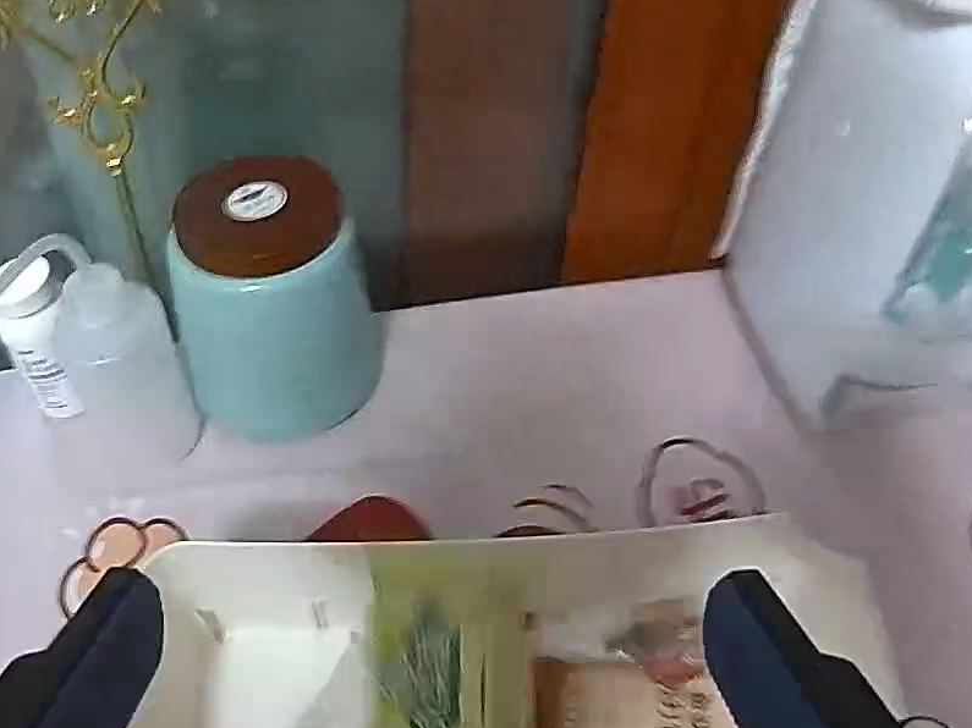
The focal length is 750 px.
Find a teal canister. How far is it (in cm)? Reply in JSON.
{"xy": [262, 258], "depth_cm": 35.0}
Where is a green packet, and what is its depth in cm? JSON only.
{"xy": [445, 627], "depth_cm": 31.5}
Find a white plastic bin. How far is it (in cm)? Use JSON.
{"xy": [262, 621], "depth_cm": 35.2}
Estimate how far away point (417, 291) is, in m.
0.571
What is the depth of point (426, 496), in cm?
41.9
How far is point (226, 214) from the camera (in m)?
0.358
